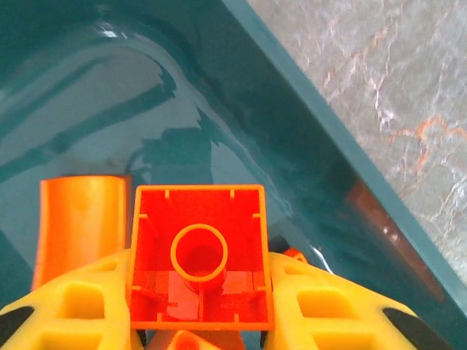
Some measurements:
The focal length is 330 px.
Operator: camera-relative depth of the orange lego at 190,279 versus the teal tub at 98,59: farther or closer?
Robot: closer
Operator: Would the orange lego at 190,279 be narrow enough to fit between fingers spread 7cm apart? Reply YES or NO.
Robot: YES
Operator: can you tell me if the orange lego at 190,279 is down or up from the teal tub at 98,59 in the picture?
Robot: down
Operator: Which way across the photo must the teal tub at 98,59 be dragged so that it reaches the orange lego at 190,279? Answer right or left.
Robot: right
